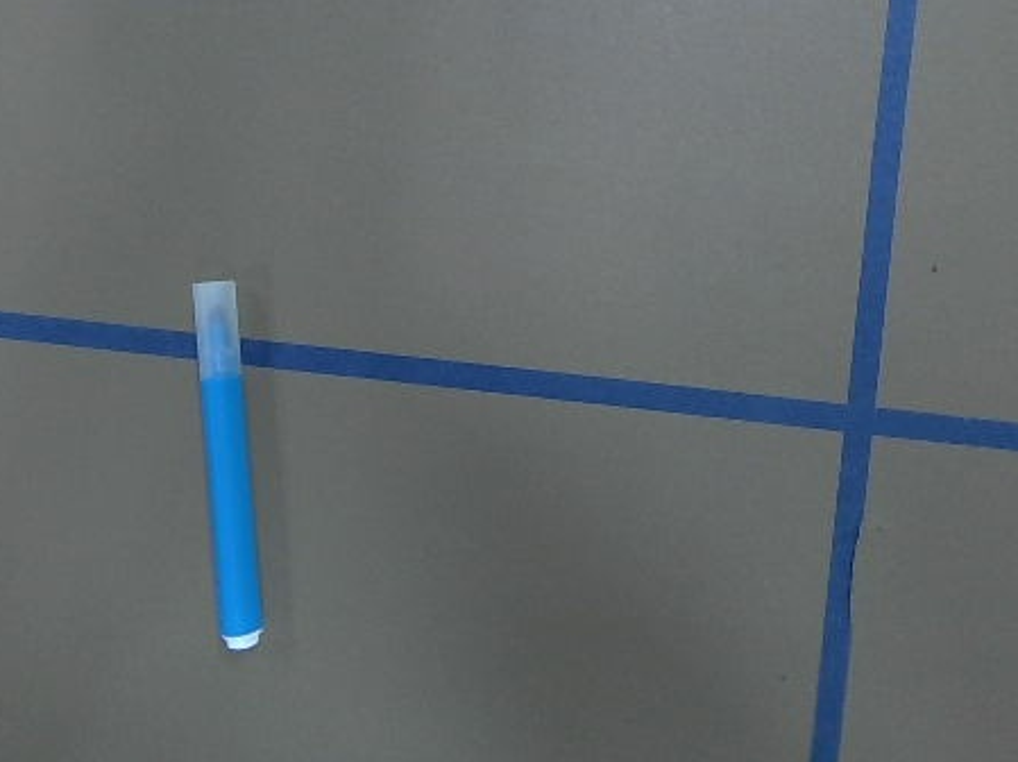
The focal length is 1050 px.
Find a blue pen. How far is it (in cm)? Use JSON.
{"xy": [216, 314], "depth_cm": 38.1}
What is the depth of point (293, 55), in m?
0.393
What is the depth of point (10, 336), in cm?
39.5
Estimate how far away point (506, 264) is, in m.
0.387
